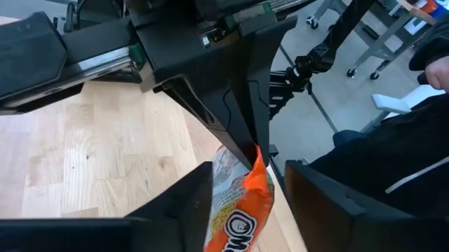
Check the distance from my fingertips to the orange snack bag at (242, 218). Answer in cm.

2.4 cm.

